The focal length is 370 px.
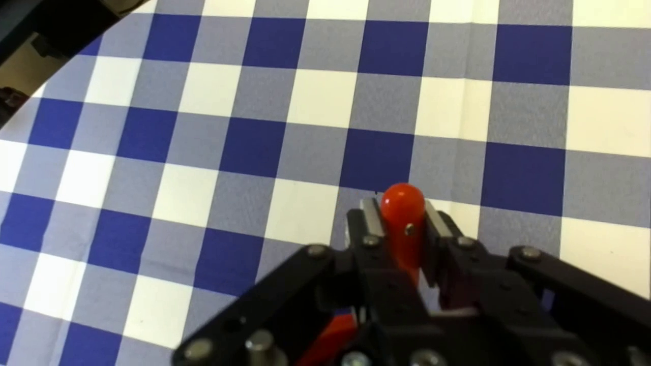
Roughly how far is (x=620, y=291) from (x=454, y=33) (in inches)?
7.70

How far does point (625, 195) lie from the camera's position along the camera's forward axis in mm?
212

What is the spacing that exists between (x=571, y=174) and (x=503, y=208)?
4.3 cm

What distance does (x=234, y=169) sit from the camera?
0.26 metres

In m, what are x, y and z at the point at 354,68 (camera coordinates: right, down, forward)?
(0.020, -0.080, 0.259)

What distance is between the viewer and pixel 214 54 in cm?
28.4

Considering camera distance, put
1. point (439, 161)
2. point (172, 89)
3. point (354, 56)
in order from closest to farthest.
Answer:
point (439, 161), point (354, 56), point (172, 89)

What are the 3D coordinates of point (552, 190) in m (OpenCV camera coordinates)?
(0.134, 0.005, 0.220)

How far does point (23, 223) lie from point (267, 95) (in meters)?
0.21

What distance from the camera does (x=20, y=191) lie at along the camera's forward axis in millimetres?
296

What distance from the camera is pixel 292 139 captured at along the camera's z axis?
258 mm

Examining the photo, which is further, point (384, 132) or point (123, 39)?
point (123, 39)

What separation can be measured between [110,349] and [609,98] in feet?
1.18

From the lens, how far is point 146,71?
0.961 ft

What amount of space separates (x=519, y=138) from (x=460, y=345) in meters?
0.18

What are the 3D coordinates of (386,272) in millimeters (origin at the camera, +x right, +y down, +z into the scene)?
(17, 25, 104)

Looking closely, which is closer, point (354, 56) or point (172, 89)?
point (354, 56)

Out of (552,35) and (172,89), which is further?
(172,89)

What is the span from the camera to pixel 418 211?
15.4 cm

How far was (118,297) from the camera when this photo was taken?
262 mm

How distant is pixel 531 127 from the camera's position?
229 mm

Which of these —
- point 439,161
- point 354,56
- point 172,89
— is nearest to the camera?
point 439,161
